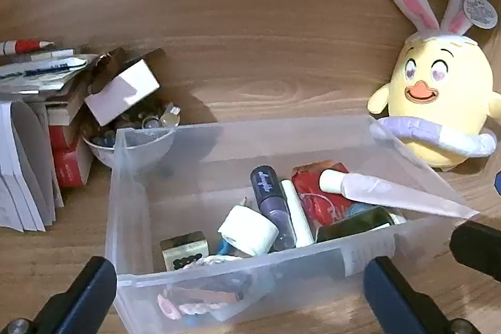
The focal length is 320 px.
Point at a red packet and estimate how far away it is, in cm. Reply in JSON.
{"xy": [317, 194], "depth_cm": 29.2}
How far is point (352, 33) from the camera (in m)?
0.39
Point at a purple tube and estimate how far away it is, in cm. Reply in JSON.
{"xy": [270, 200], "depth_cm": 28.1}
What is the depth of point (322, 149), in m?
0.34
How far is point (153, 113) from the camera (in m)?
0.34
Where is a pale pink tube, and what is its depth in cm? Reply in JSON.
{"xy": [388, 192], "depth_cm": 23.5}
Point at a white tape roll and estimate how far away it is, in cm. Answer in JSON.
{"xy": [247, 232], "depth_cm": 23.1}
